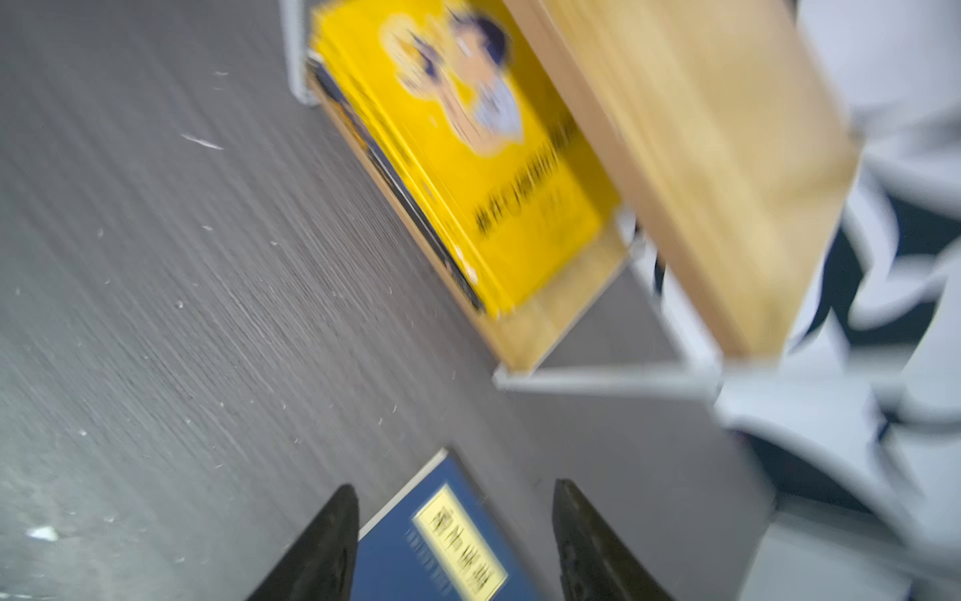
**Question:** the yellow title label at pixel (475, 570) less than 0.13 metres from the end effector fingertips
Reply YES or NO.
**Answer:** NO

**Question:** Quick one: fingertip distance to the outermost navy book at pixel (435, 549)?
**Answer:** 0.208 metres

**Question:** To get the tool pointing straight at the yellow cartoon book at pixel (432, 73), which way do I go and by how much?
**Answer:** 0.015 metres left; 0.115 metres up

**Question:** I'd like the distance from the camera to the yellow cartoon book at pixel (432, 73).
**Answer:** 0.227 metres

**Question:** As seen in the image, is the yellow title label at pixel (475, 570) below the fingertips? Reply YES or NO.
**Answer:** YES

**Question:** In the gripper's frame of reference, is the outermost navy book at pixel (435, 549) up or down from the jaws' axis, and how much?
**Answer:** 0.187 metres down

